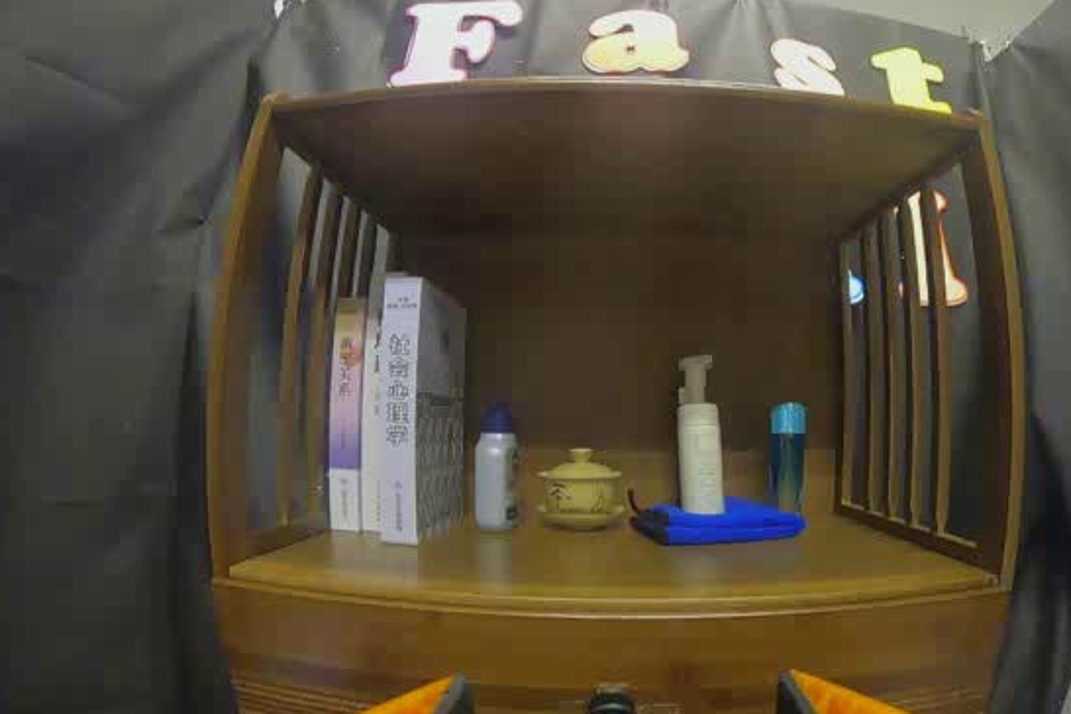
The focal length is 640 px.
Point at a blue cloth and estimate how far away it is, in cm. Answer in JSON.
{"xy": [750, 520], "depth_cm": 56.9}
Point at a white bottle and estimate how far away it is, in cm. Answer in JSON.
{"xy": [697, 418], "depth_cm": 65.1}
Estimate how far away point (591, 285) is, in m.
0.74
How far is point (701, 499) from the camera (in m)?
0.64
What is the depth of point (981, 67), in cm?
127.0
